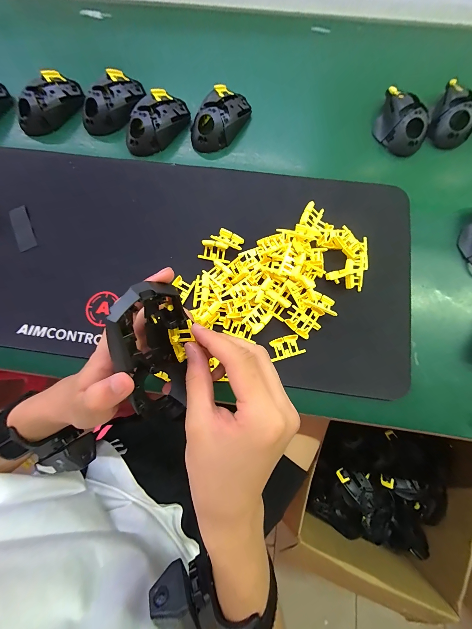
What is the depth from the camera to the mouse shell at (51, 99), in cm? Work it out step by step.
Opposite edges: (75, 81), (24, 133)
Physical size across the view: about 11.8 cm
Size in pixels = sqrt((75 - 24)^2 + (133 - 81)^2) = 73 px
Focal length: about 240 px
Depth = focal length * physical size / size in pixels = 240 * 11.8 / 73 = 38.8 cm
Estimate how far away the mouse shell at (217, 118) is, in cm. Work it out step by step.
Opposite edges: (239, 93), (196, 151)
Physical size across the view: about 11.5 cm
Size in pixels = sqrt((239 - 196)^2 + (151 - 93)^2) = 72 px
Depth = focal length * physical size / size in pixels = 240 * 11.5 / 72 = 38.3 cm
